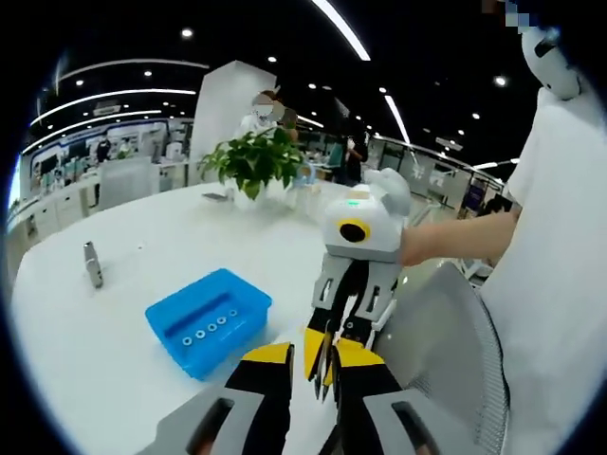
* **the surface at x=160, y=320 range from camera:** 22 cm
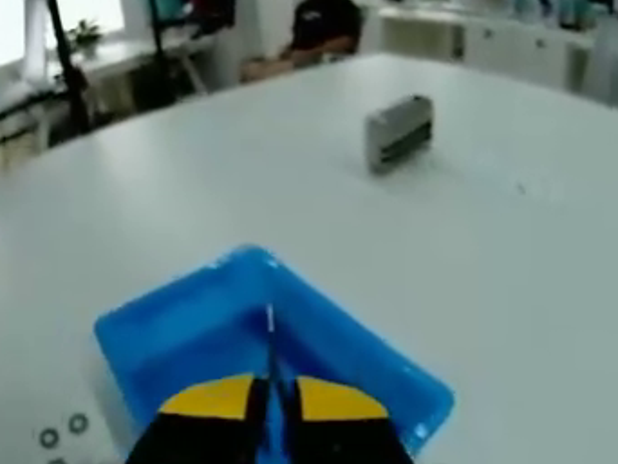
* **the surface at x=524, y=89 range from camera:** 75 cm
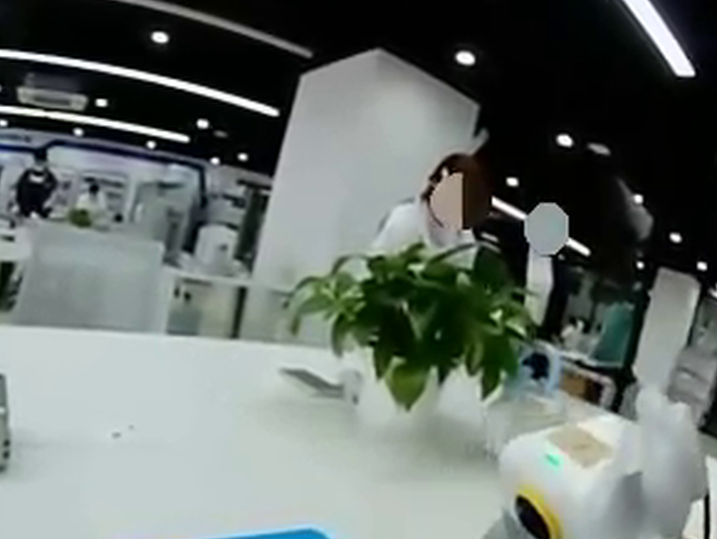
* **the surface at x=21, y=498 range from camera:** 37 cm
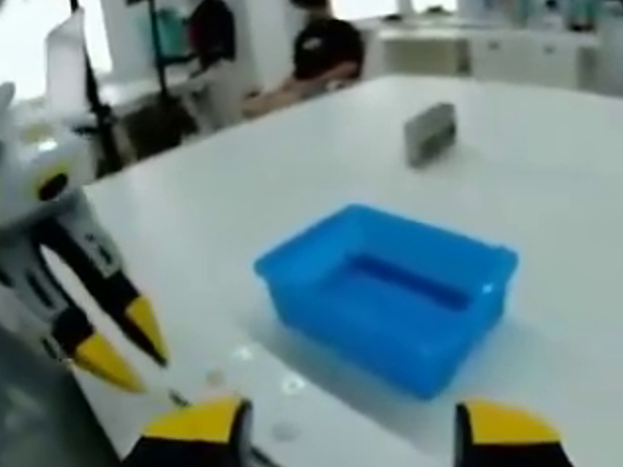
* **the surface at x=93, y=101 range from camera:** 89 cm
